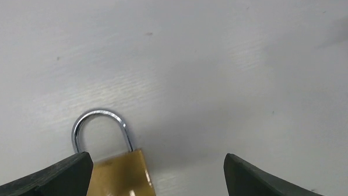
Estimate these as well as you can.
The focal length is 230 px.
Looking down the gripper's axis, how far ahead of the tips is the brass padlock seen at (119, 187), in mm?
about 14 millimeters
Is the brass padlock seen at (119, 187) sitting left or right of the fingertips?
left
